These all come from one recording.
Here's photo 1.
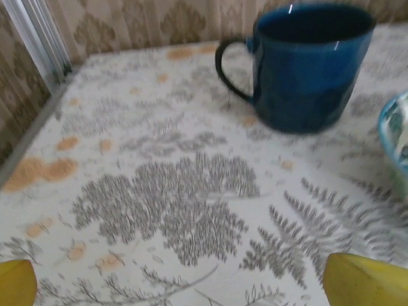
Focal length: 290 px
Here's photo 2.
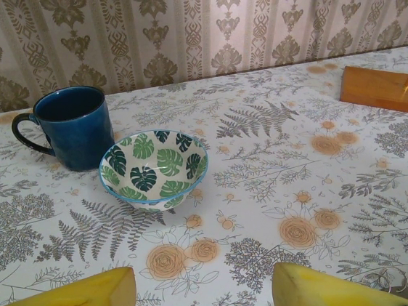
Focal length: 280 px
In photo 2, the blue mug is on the left.
